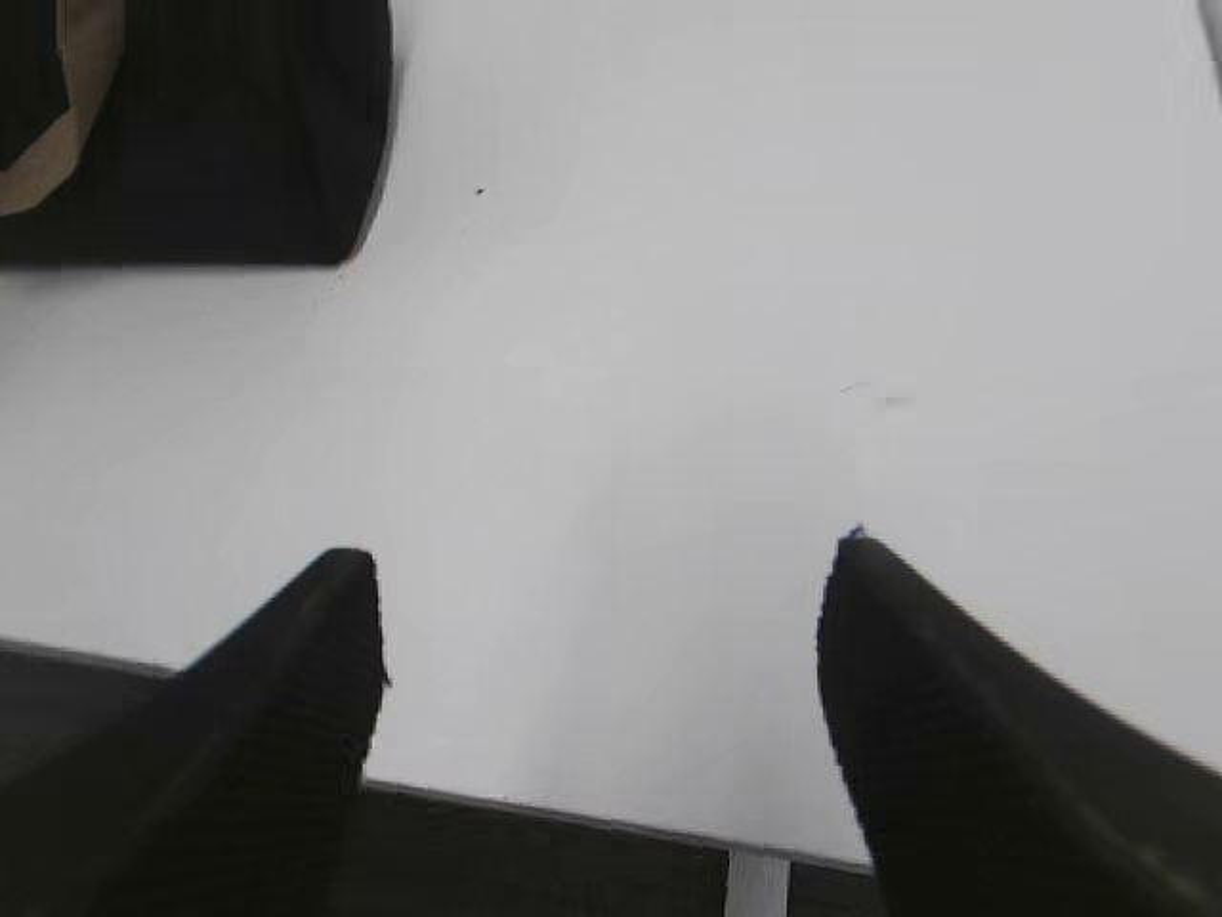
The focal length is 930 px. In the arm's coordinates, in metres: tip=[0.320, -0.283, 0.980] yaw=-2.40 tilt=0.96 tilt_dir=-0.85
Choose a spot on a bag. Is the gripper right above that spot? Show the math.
Bag: pixel (62, 46)
Going straight down, the gripper lands at: (580, 840)
Offset right in the picture ≈ -0.182 m
Offset up in the picture ≈ 0.243 m
Picture right, in the arm's axes = (cos(yaw), sin(yaw)) = (cos(-2.40), sin(-2.40)) = (-0.737, -0.675)
Picture up, in the arm's axes = (-sin(yaw), cos(yaw)) = (0.675, -0.737)
Move = offset right × picture right + offset up × picture up = -0.182 × (-0.737, -0.675) + 0.243 × (0.675, -0.737) = (0.298, -0.056) m
Goal = tip + move = (0.320, -0.283) + (0.298, -0.056) = (0.618, -0.339) m
Length of the move = √(0.298² + (-0.056)²) = 0.303 m
Lined up (within 0.02 m)? 0.303 ≥ 0.02, so no
